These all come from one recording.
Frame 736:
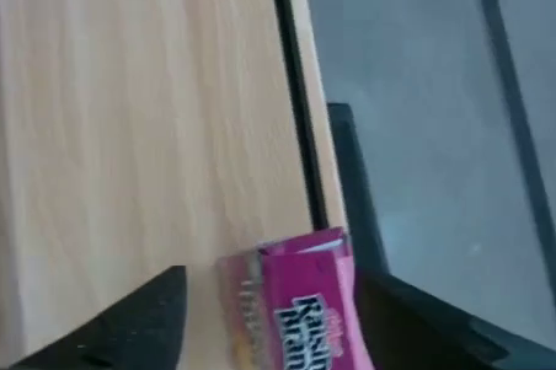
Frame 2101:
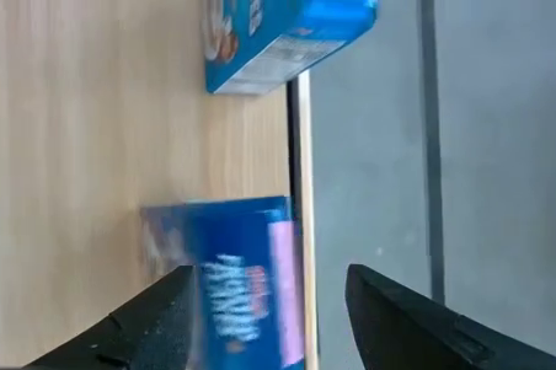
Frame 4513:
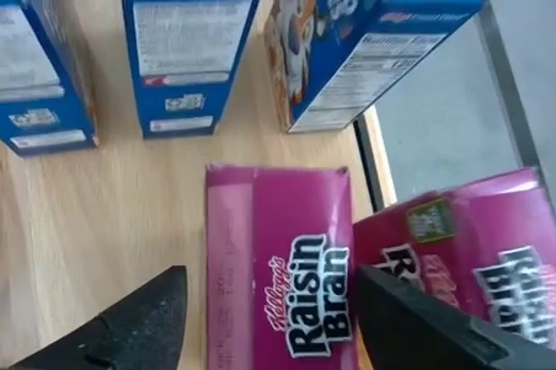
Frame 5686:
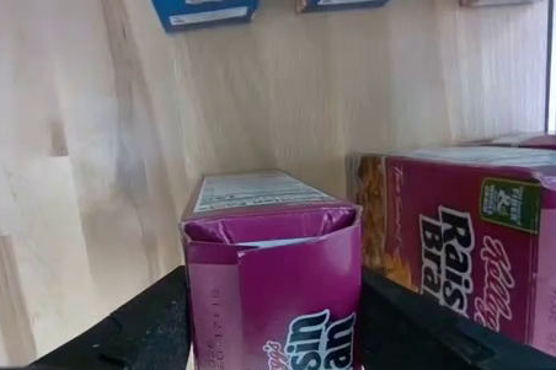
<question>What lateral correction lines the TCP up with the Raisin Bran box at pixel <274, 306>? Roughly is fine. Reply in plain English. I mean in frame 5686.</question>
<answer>Best guess: 3 mm left.</answer>
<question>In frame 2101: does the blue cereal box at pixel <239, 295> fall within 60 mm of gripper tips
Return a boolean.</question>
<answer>true</answer>
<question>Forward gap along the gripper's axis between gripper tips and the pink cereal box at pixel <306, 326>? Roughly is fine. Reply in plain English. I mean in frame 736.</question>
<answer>Roughly 29 mm.</answer>
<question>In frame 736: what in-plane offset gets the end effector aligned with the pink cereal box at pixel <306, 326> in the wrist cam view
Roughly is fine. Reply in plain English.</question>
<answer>14 mm right and 34 mm down, roughly.</answer>
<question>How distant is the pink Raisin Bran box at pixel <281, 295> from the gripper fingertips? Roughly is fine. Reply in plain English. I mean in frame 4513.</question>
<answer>Looks like 8 mm.</answer>
